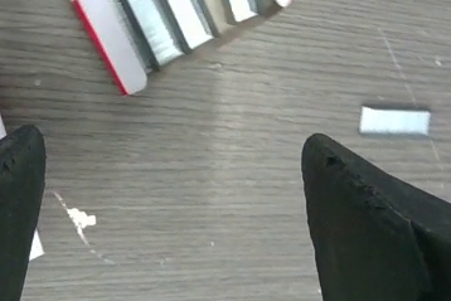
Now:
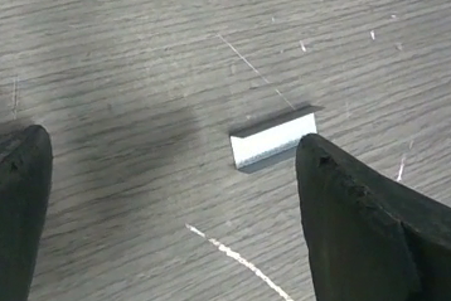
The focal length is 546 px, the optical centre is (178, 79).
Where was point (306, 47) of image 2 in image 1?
[440, 62]
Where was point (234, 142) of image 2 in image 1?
[364, 112]
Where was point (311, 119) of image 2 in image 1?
[425, 118]
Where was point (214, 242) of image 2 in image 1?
hidden
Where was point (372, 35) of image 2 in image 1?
out of view
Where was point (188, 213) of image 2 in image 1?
hidden
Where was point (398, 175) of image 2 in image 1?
out of view
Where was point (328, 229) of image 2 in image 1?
on the gripper
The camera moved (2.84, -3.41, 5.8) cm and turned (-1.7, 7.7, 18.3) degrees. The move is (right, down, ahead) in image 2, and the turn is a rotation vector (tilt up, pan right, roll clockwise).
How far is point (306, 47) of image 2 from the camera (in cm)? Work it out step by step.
Match in image 1: (440, 62)
Lens distortion: small
With the camera's turn undone = (440, 62) rotated by (1.7, -7.7, -18.3) degrees = (337, -19)
Shift in y = -19 - 47 = -66 px
Pixels from centre = -19 - 79 = -98 px
Depth = (focal length × move down - pixels from centre × move ahead) / shift = (546 × (-3.41) - (-98) × 5.8) / (-66) = (-1861.86 - (-568.4)) / (-66) = -1293.46 / (-66) = 19.6 cm
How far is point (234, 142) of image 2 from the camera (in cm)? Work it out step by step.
Match in image 1: (364, 112)
Lens distortion: small
With the camera's turn undone = (364, 112) rotated by (1.7, -7.7, -18.3) degrees = (285, 49)
Shift in y = 49 - 142 = -93 px
Pixels from centre = 49 - 79 = -30 px
Depth = (focal length × move down - pixels from centre × move ahead) / shift = (546 × (-3.41) - (-30) × 5.8) / (-93) = (-1861.86 - (-174)) / (-93) = -1687.86 / (-93) = 18.1 cm
